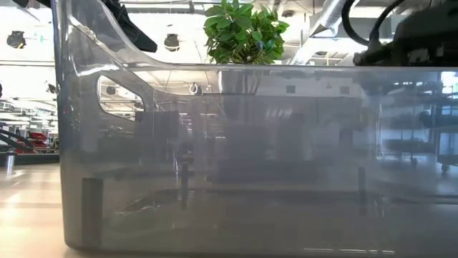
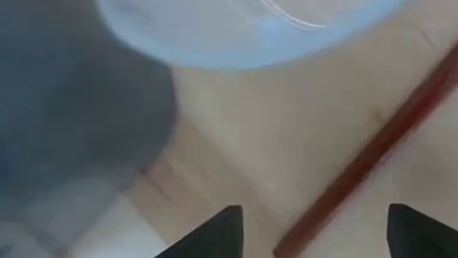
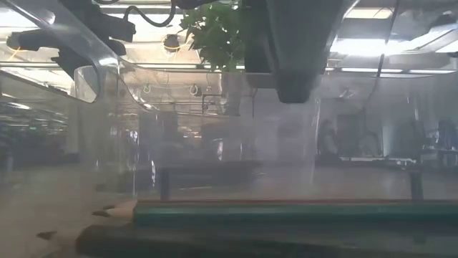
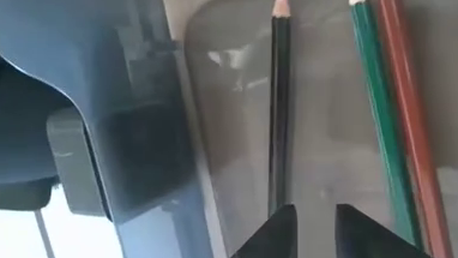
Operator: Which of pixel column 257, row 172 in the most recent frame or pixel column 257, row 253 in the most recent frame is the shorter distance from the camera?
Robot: Pixel column 257, row 253 in the most recent frame.
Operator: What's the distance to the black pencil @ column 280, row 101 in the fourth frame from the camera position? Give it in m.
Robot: 0.155 meters.
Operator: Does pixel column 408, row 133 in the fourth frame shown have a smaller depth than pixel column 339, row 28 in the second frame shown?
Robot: No.
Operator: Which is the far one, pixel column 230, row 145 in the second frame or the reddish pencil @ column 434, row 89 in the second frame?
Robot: Pixel column 230, row 145 in the second frame.
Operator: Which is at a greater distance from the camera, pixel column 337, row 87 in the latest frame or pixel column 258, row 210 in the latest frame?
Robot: Pixel column 258, row 210 in the latest frame.
